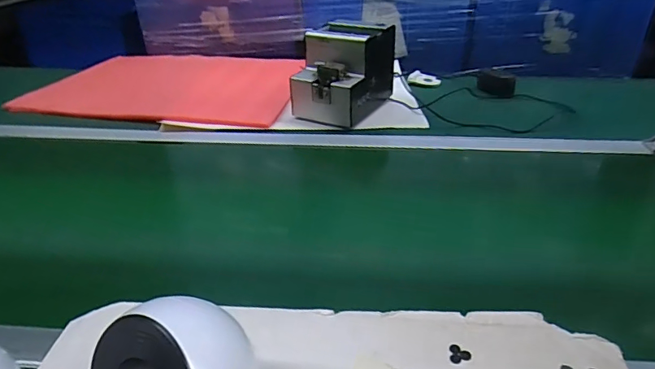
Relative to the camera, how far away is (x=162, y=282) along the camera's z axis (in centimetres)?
143.7

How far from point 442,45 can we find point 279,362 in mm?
977

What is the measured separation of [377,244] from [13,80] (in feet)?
3.691

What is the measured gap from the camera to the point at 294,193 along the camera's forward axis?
1.503 metres

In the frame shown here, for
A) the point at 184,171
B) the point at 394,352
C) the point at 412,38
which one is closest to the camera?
the point at 394,352

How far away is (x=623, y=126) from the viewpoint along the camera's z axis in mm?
797

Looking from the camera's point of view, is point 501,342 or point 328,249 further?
point 328,249

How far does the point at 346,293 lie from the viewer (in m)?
1.583

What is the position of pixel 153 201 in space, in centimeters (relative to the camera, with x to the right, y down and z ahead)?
(-52.0, 5.2, 138.5)

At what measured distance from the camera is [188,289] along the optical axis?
4.756 feet

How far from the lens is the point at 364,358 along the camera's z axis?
0.406 m

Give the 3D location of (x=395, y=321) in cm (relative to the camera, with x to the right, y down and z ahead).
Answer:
(6.4, 12.9, 43.6)

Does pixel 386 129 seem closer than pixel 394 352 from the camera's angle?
No

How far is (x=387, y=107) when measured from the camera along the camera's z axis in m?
0.907

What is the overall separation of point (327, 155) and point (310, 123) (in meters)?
0.639

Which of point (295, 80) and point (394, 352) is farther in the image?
point (295, 80)

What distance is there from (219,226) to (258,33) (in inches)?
23.88

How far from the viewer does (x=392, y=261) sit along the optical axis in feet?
5.085

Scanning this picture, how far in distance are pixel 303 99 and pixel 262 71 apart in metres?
0.394

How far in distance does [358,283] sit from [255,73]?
786 mm

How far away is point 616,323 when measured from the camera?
1455 mm

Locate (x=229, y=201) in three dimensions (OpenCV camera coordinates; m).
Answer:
(-0.306, 0.052, 1.451)

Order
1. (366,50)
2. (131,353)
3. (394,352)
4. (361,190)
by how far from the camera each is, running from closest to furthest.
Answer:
(131,353) < (394,352) < (366,50) < (361,190)
